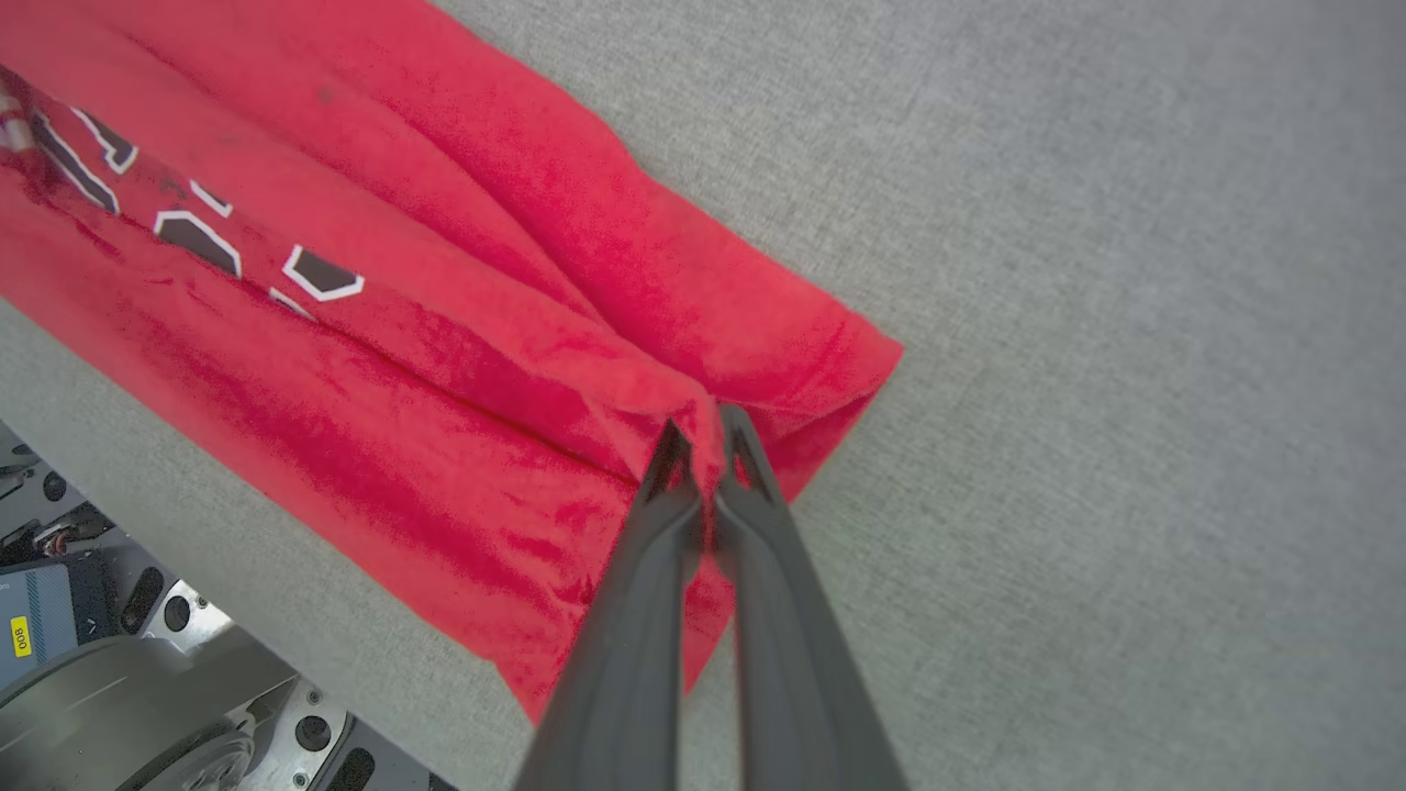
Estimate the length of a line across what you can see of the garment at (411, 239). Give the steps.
Actual size ≈ 15.3 cm
Edge pixels: (231, 466), (540, 78)
Apparent size = √((540 − 231)² + (466 − 78)²) = 496 px
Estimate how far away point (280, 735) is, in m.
0.354
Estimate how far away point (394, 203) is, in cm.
15.7
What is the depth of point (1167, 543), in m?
0.143
